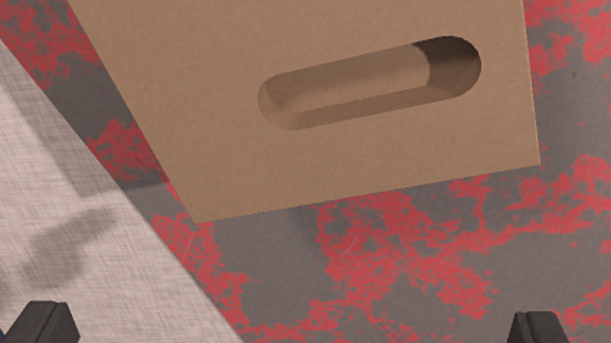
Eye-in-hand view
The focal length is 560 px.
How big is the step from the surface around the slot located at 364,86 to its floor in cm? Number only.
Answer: 1.1
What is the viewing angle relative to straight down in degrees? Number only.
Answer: 37
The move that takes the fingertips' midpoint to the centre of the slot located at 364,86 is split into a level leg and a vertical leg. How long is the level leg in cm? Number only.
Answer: 2.0
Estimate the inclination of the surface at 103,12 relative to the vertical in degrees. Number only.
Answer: 90
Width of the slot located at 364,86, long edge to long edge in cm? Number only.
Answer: 1.9
